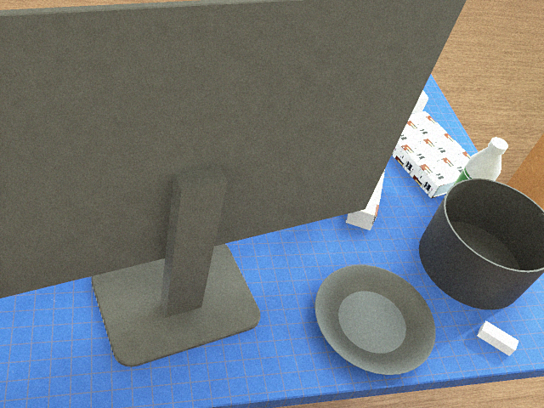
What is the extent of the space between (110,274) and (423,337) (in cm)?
48.6

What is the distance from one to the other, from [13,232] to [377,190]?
0.646 metres

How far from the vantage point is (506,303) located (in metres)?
0.964

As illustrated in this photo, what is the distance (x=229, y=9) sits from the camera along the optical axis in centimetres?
51.5

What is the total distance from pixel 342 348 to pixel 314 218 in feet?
0.644

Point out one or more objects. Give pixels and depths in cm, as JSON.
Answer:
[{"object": "pot", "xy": [490, 234], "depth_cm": 108.6}, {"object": "plate", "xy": [375, 320], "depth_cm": 90.3}]

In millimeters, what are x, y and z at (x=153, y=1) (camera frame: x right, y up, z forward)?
(-554, 948, 2689)

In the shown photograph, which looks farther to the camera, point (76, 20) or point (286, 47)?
point (286, 47)

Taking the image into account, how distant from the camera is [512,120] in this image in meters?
2.627

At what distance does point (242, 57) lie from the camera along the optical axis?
563 mm

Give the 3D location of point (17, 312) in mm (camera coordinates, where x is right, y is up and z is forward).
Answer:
(-353, -150, 797)

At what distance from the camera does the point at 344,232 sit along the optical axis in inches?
40.16

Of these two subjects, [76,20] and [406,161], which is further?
[406,161]

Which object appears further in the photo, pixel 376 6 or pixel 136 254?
pixel 136 254

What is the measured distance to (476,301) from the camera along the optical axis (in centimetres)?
95.2

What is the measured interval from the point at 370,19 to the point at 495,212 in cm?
59.0

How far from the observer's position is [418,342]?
2.895 ft

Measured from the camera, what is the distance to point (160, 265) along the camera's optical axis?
88.3 centimetres
